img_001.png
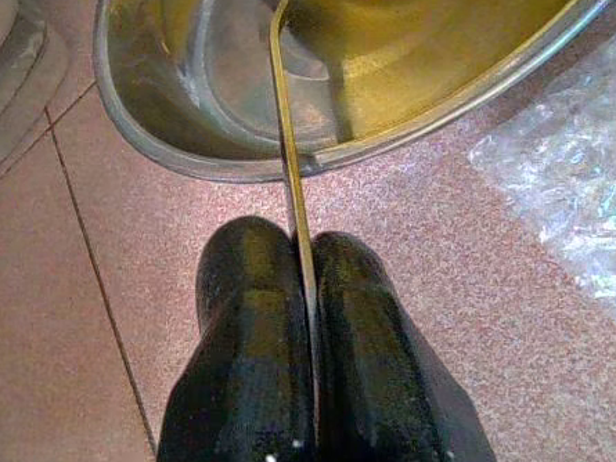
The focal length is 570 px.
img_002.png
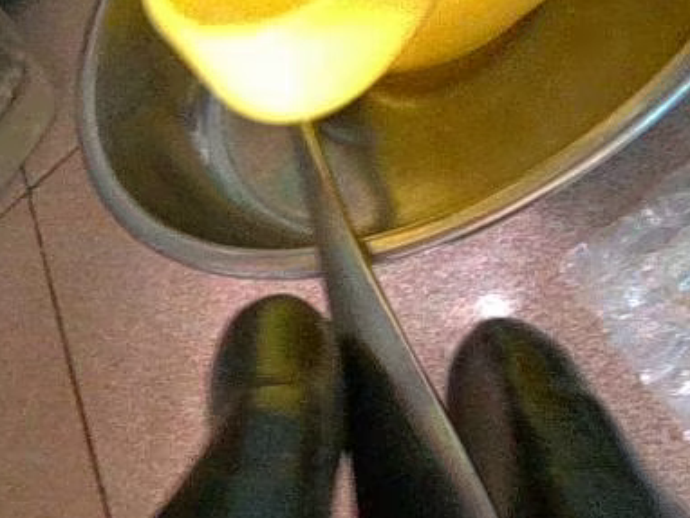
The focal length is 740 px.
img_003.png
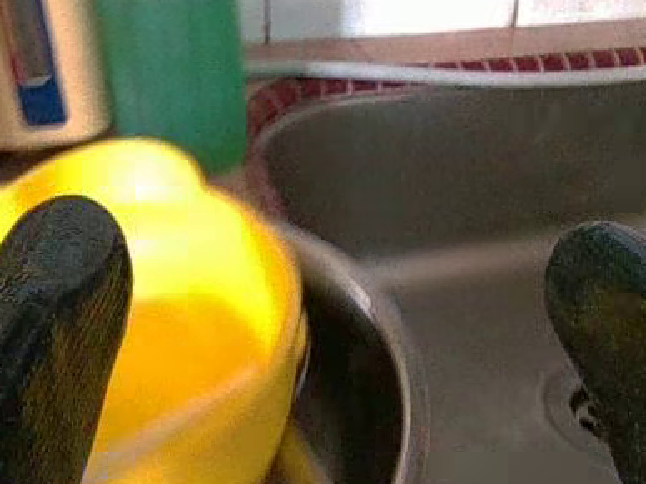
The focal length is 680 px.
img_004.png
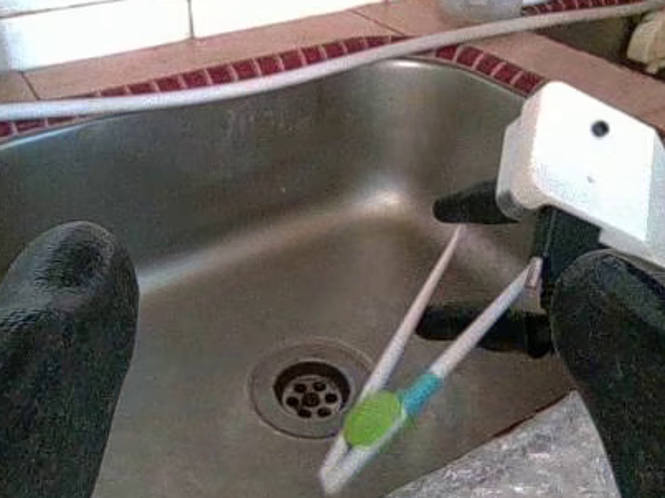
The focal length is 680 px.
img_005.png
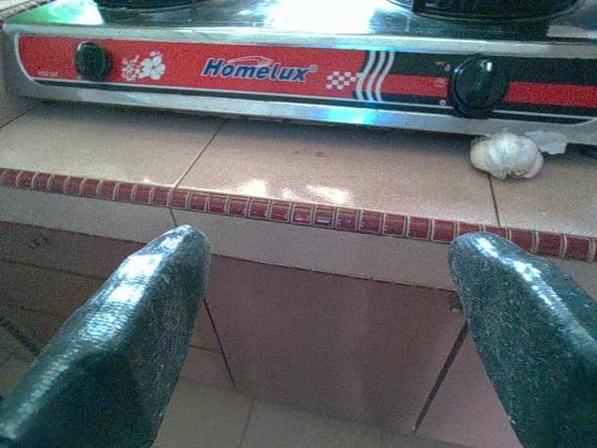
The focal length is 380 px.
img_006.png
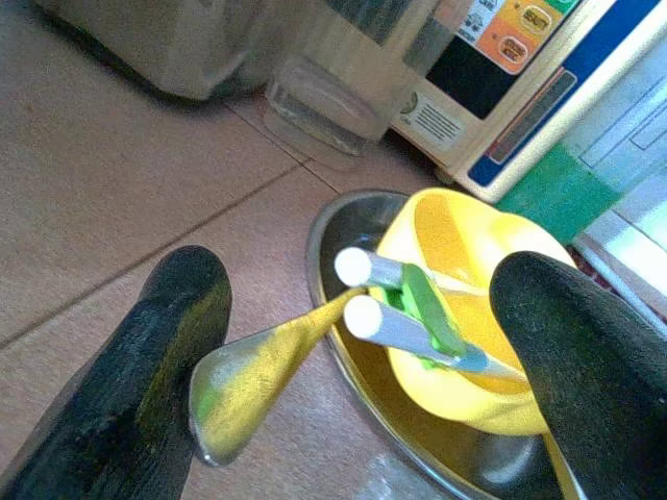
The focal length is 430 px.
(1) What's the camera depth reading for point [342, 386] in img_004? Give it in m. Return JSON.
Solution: {"value_m": 0.456}
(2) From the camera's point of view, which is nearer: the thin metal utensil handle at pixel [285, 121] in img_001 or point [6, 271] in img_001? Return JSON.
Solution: {"value": "thin metal utensil handle at pixel [285, 121] in img_001"}
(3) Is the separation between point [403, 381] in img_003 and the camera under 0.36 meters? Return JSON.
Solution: {"value": true}
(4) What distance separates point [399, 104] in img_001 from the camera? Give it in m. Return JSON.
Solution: {"value_m": 0.135}
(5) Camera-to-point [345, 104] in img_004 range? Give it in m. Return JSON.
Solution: {"value_m": 0.520}
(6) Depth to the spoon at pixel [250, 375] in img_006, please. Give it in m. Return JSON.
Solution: {"value_m": 0.076}
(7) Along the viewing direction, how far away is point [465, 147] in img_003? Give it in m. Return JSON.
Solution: {"value_m": 0.446}
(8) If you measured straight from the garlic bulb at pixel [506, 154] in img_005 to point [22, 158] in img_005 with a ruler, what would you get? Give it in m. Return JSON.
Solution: {"value_m": 0.459}
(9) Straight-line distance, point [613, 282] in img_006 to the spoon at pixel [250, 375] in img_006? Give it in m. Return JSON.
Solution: {"value_m": 0.449}
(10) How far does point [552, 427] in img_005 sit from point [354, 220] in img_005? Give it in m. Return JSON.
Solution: {"value_m": 0.233}
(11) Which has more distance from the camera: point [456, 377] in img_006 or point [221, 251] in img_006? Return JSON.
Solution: {"value": "point [221, 251] in img_006"}
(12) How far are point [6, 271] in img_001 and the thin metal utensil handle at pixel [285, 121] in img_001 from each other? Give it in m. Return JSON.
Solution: {"value_m": 0.147}
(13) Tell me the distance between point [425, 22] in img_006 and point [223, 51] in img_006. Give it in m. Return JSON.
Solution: {"value_m": 0.114}
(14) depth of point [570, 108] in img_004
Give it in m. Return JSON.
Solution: {"value_m": 0.235}
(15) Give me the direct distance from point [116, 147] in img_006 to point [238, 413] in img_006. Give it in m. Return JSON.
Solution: {"value_m": 0.165}
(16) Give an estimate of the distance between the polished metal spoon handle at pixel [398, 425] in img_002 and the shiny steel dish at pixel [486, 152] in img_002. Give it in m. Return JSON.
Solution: {"value_m": 0.073}
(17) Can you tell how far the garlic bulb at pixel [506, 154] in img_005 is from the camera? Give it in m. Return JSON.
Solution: {"value_m": 0.302}
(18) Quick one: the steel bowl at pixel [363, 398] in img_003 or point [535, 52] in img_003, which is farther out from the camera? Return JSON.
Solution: {"value": "point [535, 52] in img_003"}
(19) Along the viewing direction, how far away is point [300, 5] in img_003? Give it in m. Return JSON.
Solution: {"value_m": 0.455}
